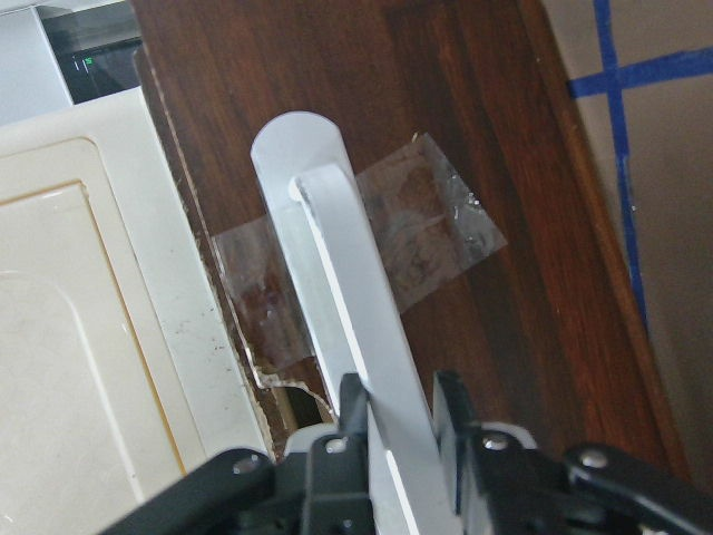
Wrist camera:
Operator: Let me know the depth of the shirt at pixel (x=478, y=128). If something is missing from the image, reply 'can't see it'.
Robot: can't see it
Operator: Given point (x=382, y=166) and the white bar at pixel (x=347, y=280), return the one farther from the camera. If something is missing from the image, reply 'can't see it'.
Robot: Point (x=382, y=166).
